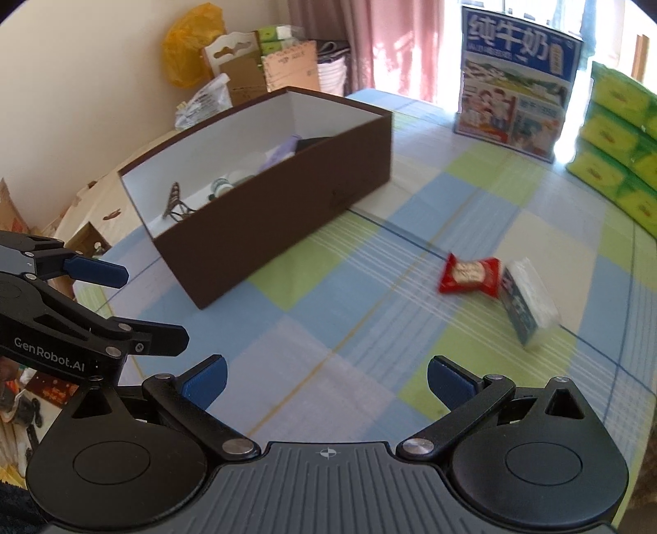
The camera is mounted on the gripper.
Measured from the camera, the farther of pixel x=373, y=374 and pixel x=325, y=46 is pixel x=325, y=46.
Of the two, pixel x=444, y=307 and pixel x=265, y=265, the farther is pixel x=265, y=265.
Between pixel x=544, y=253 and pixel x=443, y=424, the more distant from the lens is pixel x=544, y=253.
